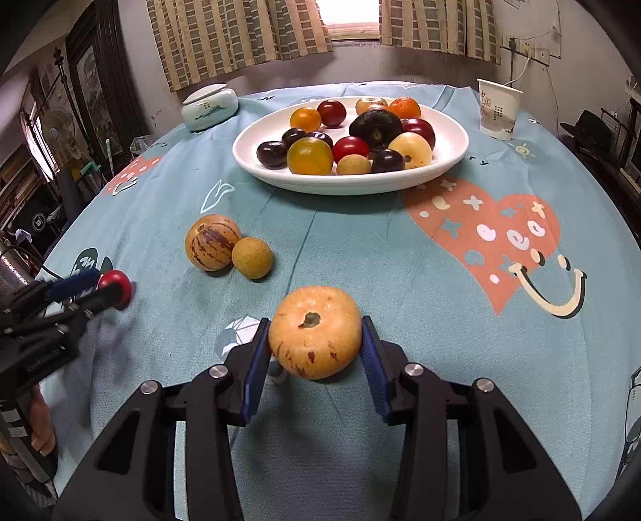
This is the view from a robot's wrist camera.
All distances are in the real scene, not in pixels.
Distance (the spot at <319, 380>, the spot at <449, 322>): 7.6 centimeters
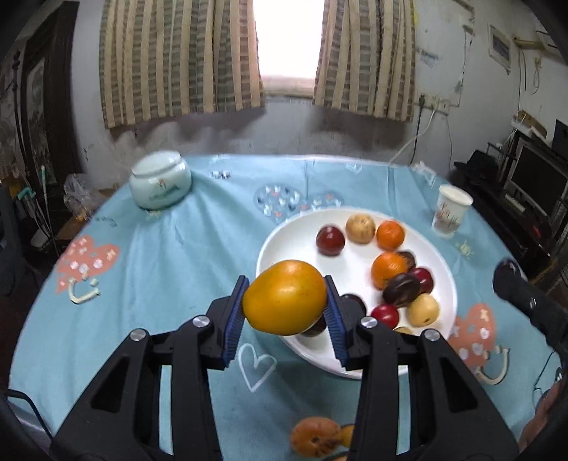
Distance (the spot at <148, 131>, the spot at <389, 194>): 113.5 centimeters
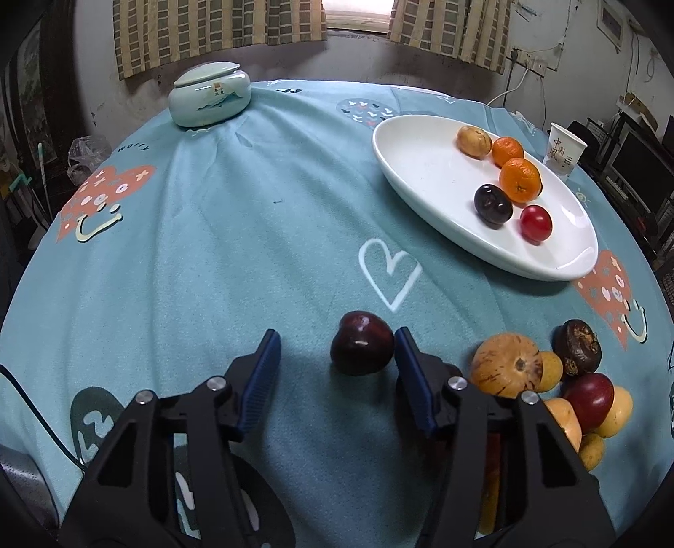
Distance (the spot at <196, 207>, the spot at <311, 267>): 11.5 centimeters
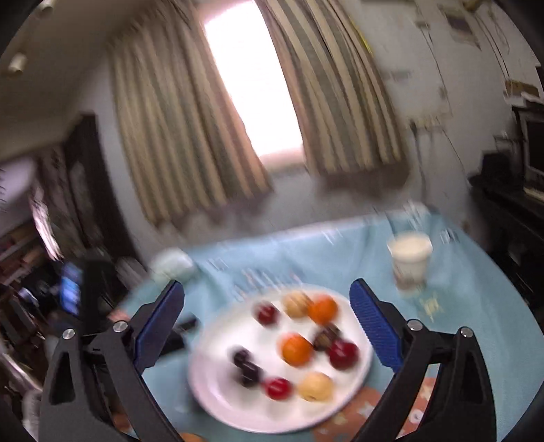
Distance (the spot at <186, 215>, the spot at <193, 282>): 81.6 centimeters
